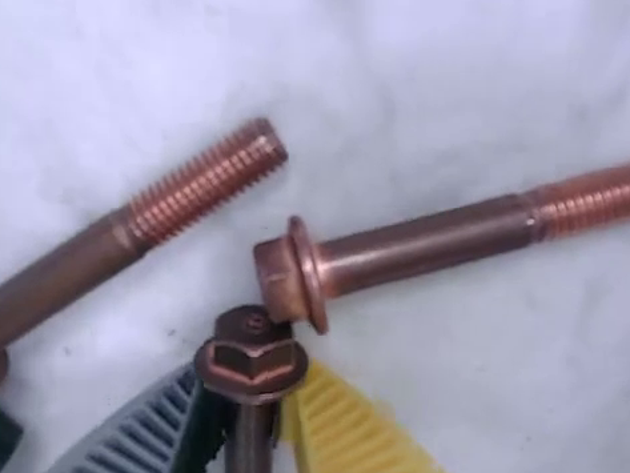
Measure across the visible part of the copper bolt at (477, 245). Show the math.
Actual size ~ 6.8 cm
Opposite edges: (260, 283), (618, 222)
Size in the image = sqrt((618 - 260)**2 + (283 - 222)**2) = 363 px
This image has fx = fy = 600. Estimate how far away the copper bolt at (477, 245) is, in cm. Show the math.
Depth = focal length * actual size / size in the image = 600 * 6.8 / 363 = 11.2 cm
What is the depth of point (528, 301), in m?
0.126
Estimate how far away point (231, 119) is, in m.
0.115
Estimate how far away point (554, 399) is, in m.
0.135
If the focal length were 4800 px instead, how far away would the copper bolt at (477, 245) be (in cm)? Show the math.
Depth = focal length * actual size / size in the image = 4800 * 6.8 / 363 = 89.9 cm
